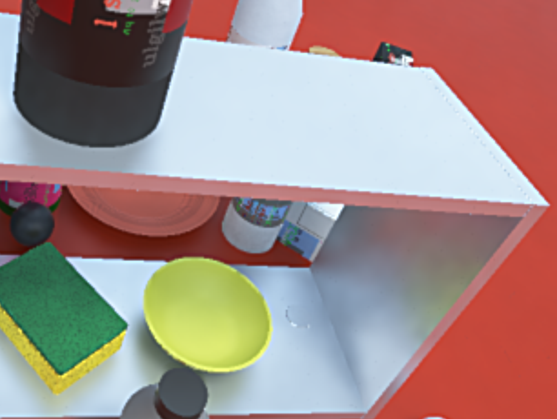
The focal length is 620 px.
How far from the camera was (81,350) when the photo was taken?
477 mm

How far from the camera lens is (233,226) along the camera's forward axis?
670mm

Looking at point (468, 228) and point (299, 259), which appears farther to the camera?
point (299, 259)

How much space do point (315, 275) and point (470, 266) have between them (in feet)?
0.724

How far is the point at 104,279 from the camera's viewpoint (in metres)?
0.573

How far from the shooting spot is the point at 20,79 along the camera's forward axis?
307 millimetres

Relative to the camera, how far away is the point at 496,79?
4.034ft

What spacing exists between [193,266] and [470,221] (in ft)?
0.807

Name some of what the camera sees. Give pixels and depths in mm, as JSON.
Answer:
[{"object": "sponge", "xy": [51, 316], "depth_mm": 487}]

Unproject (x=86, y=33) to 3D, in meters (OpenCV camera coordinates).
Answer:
(-0.088, -0.081, 0.272)

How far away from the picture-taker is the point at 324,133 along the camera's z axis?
1.326ft

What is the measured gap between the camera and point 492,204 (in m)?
0.413

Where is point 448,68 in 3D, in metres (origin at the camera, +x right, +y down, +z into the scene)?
(0.310, -0.263, 1.203)

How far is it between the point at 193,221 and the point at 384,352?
0.227 metres

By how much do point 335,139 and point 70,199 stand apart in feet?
1.156

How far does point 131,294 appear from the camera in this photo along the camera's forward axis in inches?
22.57
